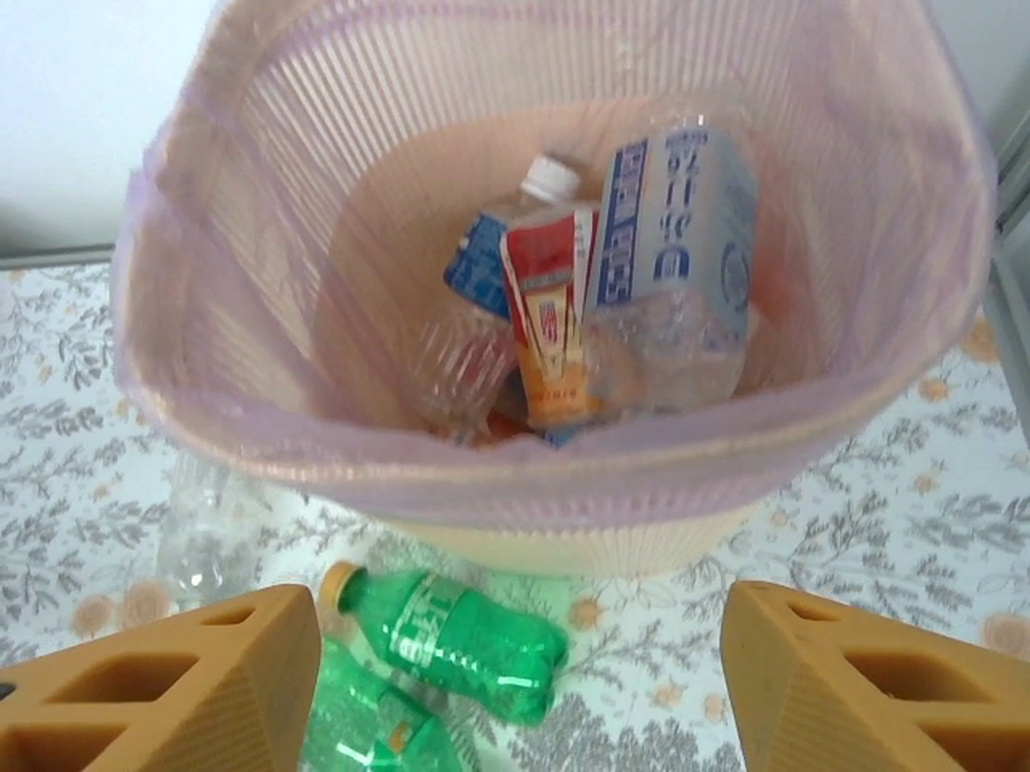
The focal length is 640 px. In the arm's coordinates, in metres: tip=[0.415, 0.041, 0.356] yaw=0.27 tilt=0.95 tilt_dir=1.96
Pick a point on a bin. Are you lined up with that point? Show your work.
Bin: at (290, 322)
Where the gripper would land if lowered vertically: (609, 689)
Error right in the picture ≈ -0.115 m
Error up in the picture ≈ 0.135 m
Picture right, in the arm's axes = (cos(yaw), sin(yaw)) = (cos(0.27), sin(0.27)) = (0.964, 0.267)
Picture up, in the arm's axes = (-sin(yaw), cos(yaw)) = (-0.267, 0.964)
Move = error right * picture right + error up * picture up = -0.115 * (0.964, 0.267) + 0.135 * (-0.267, 0.964) = (-0.147, 0.099) m
New position = tip + move = (0.415, 0.041) + (-0.147, 0.099) = (0.268, 0.140) m
Distance to move = sqrt((-0.147)^2 + 0.099^2) = 0.177 m
Lined up (within 0.02 m)? 0.177 >= 0.02, so no
